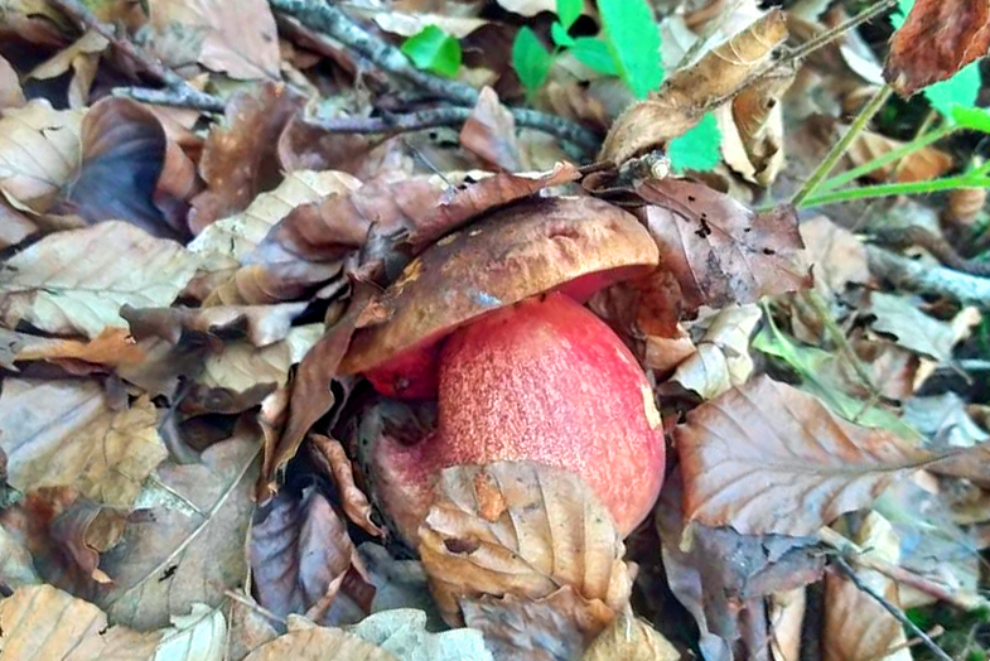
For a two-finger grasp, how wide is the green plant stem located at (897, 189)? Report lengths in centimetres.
0.3 centimetres
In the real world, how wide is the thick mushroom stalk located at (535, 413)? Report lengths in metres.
0.066 metres
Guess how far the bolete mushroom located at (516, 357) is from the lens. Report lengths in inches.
13.7 inches
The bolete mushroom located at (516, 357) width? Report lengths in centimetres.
9.9 centimetres
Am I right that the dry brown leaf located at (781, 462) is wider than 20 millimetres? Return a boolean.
true
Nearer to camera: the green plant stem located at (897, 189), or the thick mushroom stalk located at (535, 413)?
the thick mushroom stalk
